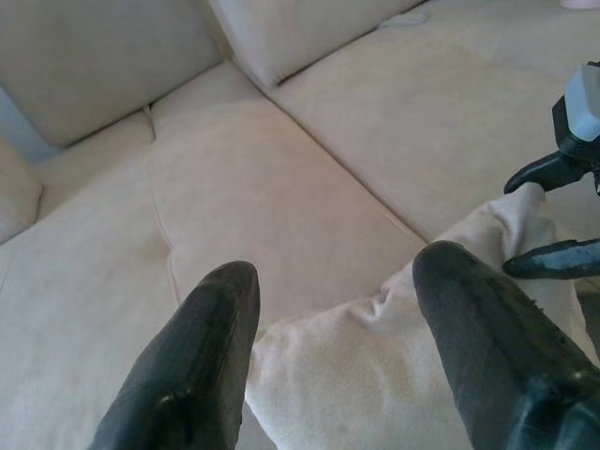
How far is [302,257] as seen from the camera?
0.439 metres

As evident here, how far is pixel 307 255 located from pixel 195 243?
17.4 centimetres

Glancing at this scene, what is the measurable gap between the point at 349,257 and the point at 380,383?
7.69 inches

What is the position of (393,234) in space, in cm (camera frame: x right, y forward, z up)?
(10.6, 42.9, -0.7)

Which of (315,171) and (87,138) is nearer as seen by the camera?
(315,171)

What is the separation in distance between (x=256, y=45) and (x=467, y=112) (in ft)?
1.541

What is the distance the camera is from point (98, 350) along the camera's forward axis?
1.435 feet

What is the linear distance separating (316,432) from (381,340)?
0.070m

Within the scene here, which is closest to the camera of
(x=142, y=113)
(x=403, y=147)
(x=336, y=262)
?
(x=336, y=262)

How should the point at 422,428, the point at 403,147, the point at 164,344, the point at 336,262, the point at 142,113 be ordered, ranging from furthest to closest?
the point at 142,113 → the point at 403,147 → the point at 336,262 → the point at 422,428 → the point at 164,344

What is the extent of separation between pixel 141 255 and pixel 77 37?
686 millimetres

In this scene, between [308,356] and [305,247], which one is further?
[305,247]

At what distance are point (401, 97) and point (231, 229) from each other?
0.339m

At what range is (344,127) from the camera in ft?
2.022

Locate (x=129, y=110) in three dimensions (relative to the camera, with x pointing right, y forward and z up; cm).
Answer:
(-44.6, 98.0, 31.3)

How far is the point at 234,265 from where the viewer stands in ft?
0.310

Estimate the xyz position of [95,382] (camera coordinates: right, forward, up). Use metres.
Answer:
(-0.223, 0.407, -0.166)

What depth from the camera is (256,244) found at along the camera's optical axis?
0.478 meters

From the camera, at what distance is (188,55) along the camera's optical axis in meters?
0.977

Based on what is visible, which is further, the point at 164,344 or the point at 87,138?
the point at 87,138

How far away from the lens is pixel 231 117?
78.6 centimetres

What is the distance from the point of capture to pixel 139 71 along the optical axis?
0.956 m

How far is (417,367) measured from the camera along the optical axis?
236mm
